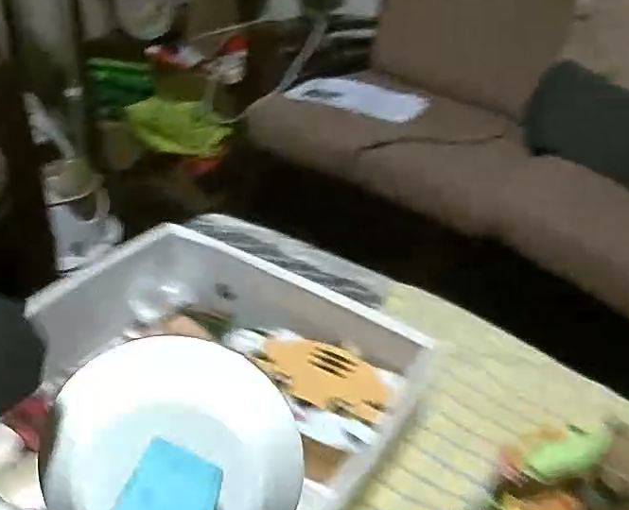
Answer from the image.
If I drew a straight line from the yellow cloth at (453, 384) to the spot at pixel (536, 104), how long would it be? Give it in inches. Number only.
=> 41.5
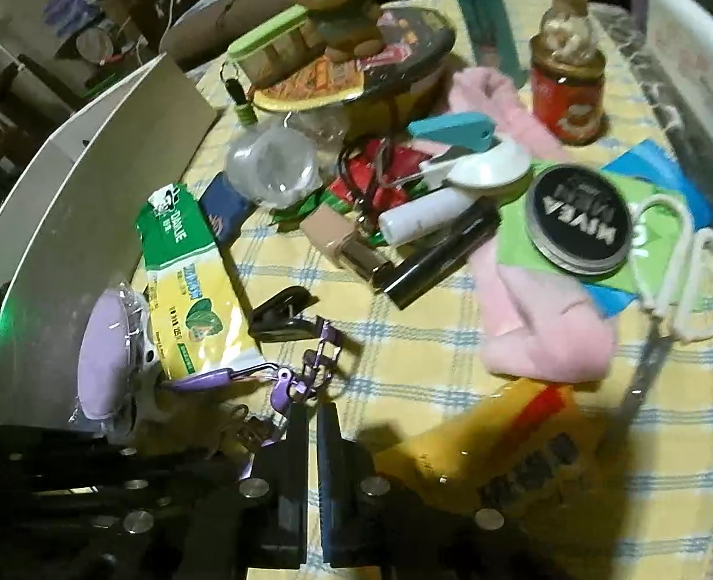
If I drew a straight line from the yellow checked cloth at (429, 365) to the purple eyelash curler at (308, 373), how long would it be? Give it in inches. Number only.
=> 2.3
